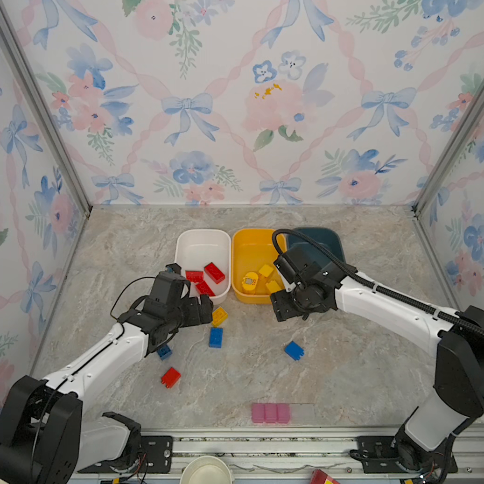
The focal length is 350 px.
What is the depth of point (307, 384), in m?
0.854
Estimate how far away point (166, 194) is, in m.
1.229
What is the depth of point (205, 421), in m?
0.803
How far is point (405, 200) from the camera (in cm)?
125.3
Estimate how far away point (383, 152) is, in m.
1.106
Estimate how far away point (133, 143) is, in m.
1.073
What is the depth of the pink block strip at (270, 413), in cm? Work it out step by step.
Opposite edges: (251, 413), (290, 413)
Real span ≈ 9.1 cm
Apparent span = 290 - 251 = 39 px
Depth = focal length · real span / apparent span = 350 · 9.1 / 39 = 81.7 cm
